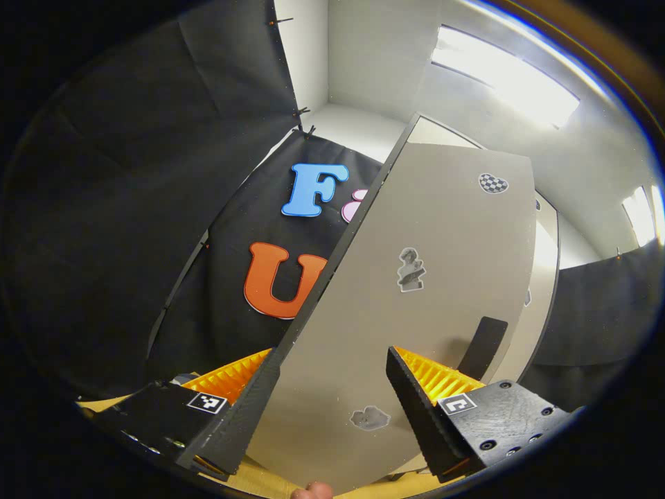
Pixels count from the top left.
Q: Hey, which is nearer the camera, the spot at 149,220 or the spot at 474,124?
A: spot at 149,220
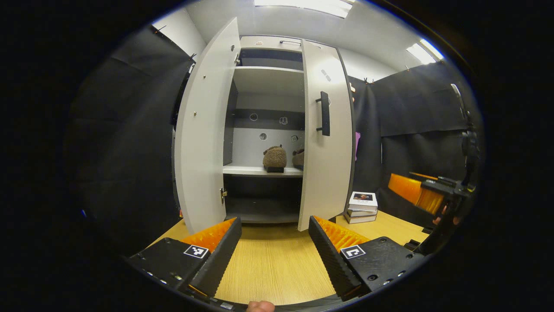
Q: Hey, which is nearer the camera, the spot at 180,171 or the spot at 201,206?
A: spot at 180,171
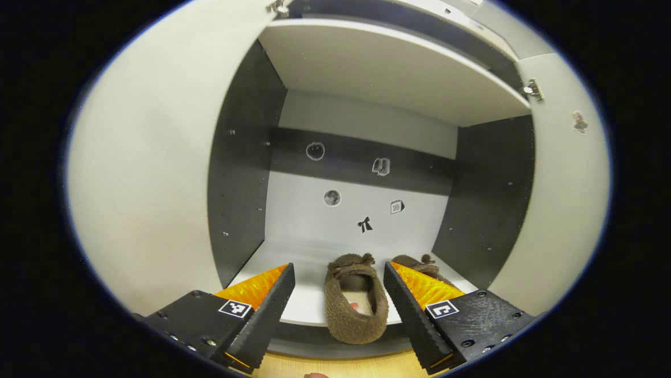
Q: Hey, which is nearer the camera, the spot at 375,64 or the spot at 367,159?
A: spot at 375,64
